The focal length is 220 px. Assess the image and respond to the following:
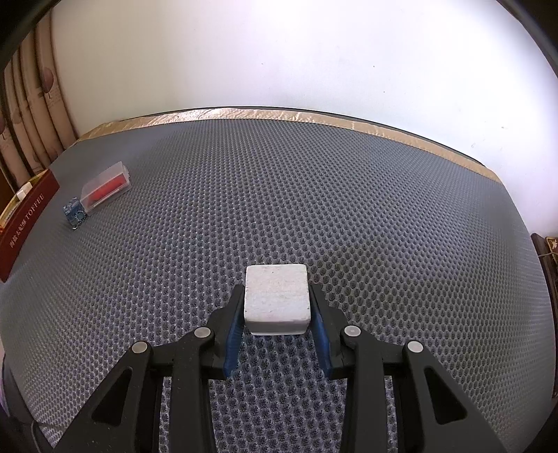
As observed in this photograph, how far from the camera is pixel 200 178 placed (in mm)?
222

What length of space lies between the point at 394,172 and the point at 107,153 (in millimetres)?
491

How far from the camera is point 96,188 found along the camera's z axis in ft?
0.607

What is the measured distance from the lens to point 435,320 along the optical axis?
0.402 feet

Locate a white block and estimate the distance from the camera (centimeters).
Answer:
[277, 299], 10.4 centimeters

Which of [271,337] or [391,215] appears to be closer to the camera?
[271,337]

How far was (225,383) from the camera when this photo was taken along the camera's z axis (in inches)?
4.09

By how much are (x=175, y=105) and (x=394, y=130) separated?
50.4cm

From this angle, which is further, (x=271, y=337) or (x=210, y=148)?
(x=210, y=148)

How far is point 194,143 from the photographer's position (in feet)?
0.922

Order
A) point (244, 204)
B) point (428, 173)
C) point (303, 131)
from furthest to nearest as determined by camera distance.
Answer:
point (303, 131) > point (428, 173) > point (244, 204)

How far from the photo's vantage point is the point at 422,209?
0.191m

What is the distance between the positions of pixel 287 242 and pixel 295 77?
1.149 ft

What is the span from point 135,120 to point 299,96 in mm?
422

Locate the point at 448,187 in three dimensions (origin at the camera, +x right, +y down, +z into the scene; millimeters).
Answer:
(228, -63, 218)

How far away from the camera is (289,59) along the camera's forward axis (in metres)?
0.305

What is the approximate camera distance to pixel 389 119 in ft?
1.111

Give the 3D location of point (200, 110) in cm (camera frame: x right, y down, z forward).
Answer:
(-16.5, -26.2, 38.1)
